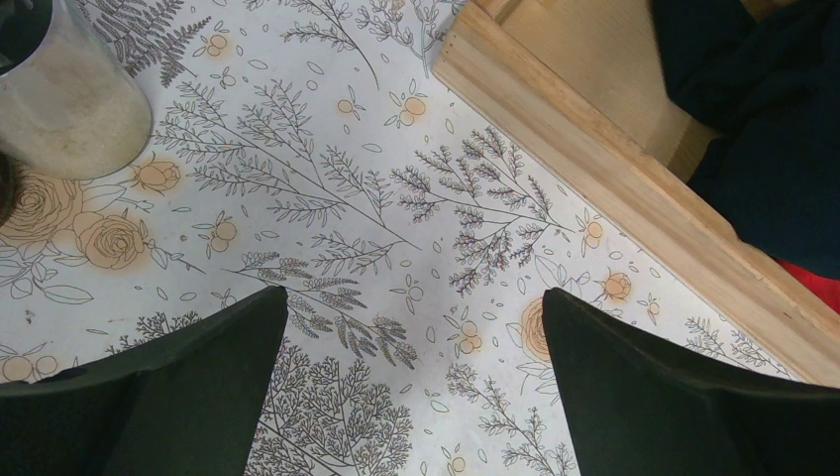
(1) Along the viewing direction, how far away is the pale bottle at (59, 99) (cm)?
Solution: 15.7 cm.
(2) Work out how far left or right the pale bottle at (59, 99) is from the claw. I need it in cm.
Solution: 13.2 cm left.
